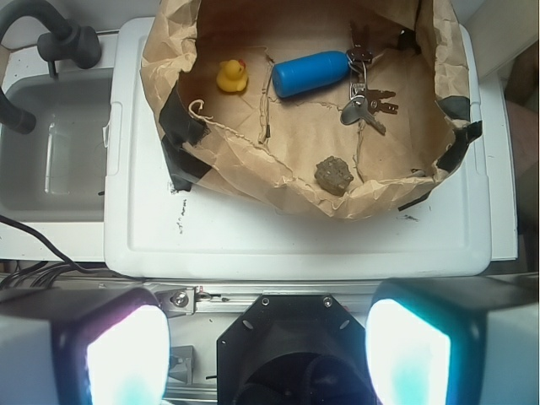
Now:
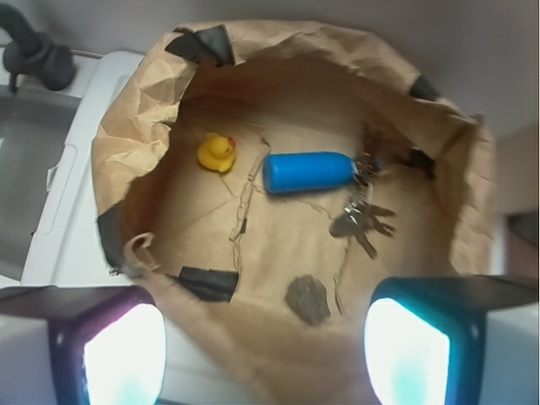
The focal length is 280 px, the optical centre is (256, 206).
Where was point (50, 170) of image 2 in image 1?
[104, 128]
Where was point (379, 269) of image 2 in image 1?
[390, 142]
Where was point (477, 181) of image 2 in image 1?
[442, 24]
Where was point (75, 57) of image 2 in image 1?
[99, 37]
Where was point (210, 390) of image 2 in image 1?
[270, 263]
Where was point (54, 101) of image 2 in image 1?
[91, 76]
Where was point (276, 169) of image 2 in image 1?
[283, 74]
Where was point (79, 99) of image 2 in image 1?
[112, 68]
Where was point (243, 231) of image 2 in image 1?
[268, 135]
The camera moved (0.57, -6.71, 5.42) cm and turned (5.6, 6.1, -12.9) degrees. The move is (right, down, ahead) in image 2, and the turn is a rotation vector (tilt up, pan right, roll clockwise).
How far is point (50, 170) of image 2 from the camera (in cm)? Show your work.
In image 1: (104, 128)
Lens distortion: too large to triangulate
Depth ≈ 24.4 cm
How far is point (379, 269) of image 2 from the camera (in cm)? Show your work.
In image 1: (390, 142)
Lens distortion: small
Without the rotation = (390, 142) rotated by (-5.6, -6.1, 12.9) degrees = (361, 199)
Disparity in y = 199 - 269 = -70 px
Pixels from centre = 199 - 206 = -7 px
Depth = (focal length × move down - pixels from centre × move ahead) / disparity = (280 × (-6.71) - (-7) × 5.42) / (-70) = (-1878.8 - (-37.94)) / (-70) = -1840.86 / (-70) = 26.3 cm
